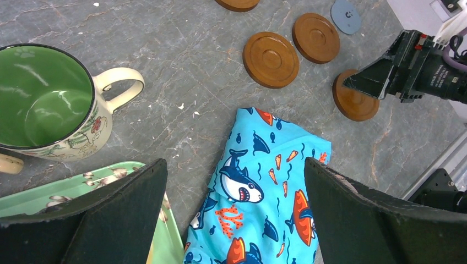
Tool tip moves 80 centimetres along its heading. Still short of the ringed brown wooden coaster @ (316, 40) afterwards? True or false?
false
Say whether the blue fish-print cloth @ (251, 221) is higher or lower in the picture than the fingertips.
lower
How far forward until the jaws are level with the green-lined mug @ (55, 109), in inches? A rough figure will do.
5 inches
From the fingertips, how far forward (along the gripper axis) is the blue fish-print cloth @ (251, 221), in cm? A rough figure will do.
3 centimetres
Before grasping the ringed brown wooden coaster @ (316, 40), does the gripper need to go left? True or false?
false
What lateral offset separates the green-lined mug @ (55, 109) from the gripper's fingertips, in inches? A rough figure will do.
9 inches left
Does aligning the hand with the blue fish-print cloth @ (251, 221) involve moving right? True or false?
true
